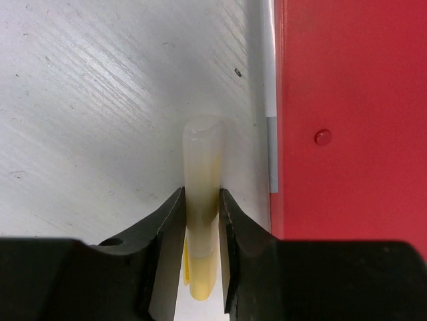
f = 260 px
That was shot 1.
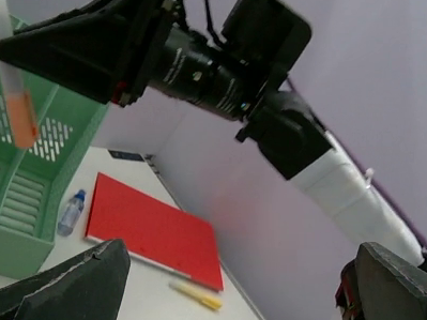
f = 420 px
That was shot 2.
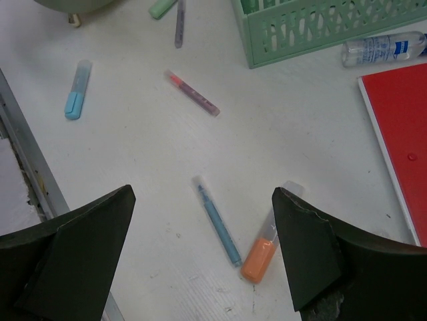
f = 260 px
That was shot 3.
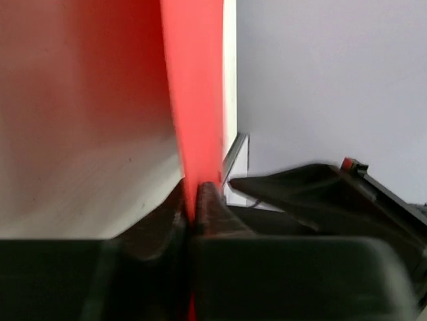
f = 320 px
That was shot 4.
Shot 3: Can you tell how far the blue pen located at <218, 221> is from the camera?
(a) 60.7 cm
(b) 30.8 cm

(b)

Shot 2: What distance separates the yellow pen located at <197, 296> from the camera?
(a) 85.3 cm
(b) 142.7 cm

(a)

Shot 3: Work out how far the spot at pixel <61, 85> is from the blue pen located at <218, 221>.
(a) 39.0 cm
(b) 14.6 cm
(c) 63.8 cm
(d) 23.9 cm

(a)

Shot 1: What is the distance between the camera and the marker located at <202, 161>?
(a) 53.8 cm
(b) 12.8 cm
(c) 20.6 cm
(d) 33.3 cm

(b)

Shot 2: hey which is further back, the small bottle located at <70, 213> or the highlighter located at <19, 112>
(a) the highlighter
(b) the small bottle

(b)

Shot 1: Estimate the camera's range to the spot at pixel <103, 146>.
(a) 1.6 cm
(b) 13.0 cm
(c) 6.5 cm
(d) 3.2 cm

(b)

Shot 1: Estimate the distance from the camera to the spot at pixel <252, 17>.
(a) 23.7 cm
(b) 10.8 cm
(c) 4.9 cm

(b)

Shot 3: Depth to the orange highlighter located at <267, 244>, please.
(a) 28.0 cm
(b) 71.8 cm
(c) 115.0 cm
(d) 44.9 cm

(a)

